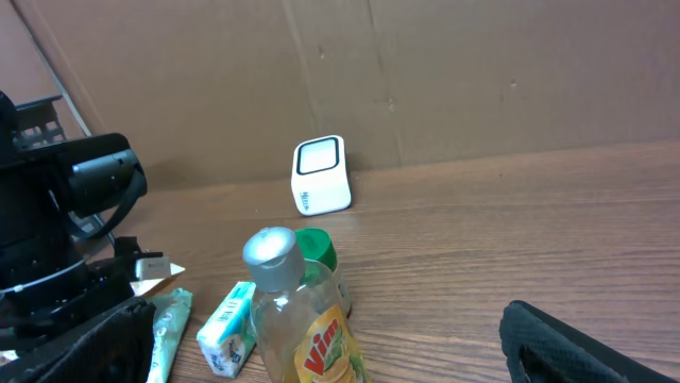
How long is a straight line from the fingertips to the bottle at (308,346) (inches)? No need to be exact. 5
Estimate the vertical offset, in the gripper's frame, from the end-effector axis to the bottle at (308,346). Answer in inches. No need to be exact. down: 4
